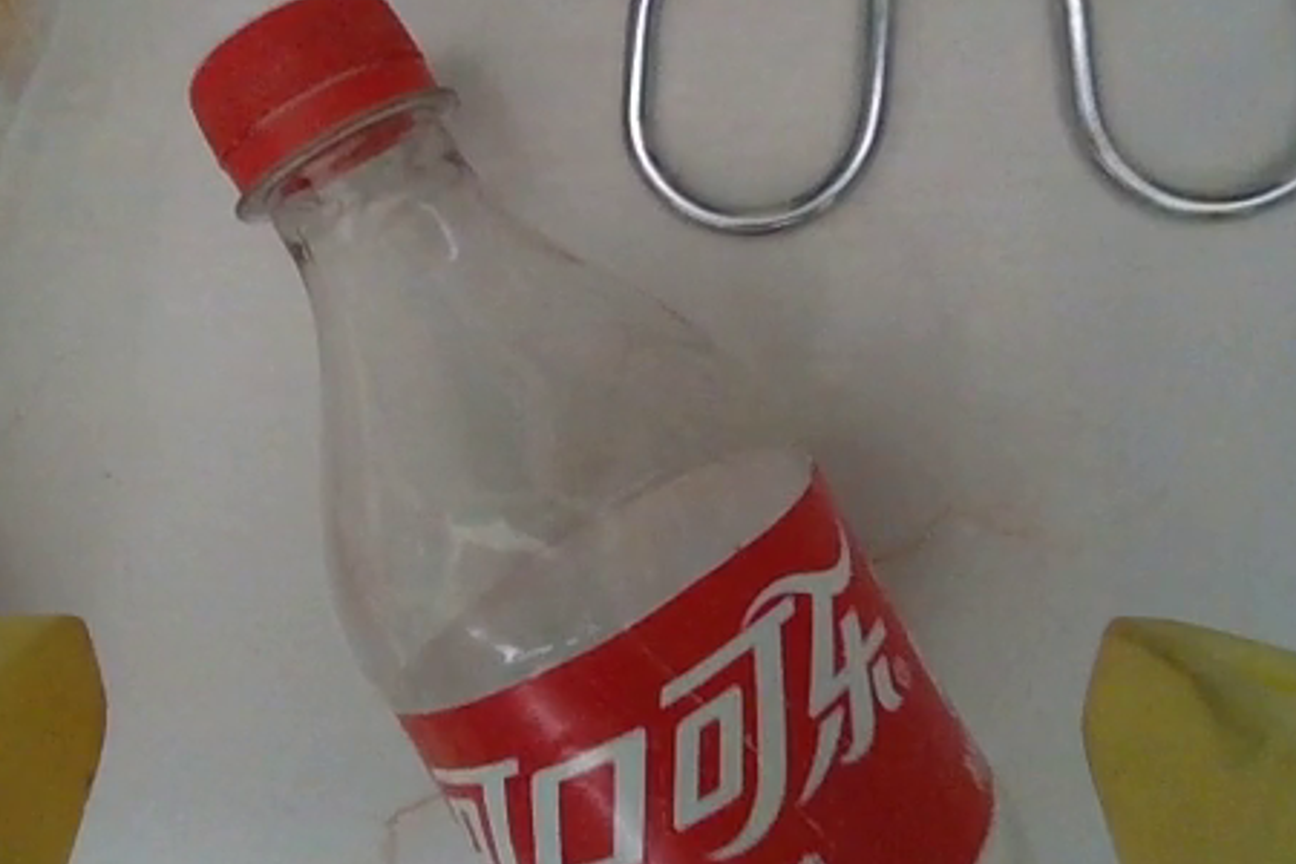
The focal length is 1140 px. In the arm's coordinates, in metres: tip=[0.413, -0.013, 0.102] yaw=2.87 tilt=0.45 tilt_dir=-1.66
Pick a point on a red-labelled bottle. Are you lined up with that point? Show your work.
Red-labelled bottle: at (614, 563)
Spot straight below the gripper: (615, 584)
Gap right in the image ~ 0.001 m
Gap up in the image ~ 0.001 m
Image right, in the arm's axes = (cos(yaw), sin(yaw)) = (cos(2.87), sin(2.87)) = (-0.963, 0.268)
Image up, in the arm's axes = (-sin(yaw), cos(yaw)) = (-0.268, -0.963)
Move = gap right * image right + gap up * image up = 0.001 * (-0.963, 0.268) + 0.001 * (-0.268, -0.963) = (-0.001, -0.001) m
New position = tip + move = (0.413, -0.013) + (-0.001, -0.001) = (0.412, -0.014) m
Distance to move = sqrt((-0.001)**2 + (-0.001)**2) = 0.001 m
Lined up (within 0.02 m)? 0.001 < 0.02, so yes
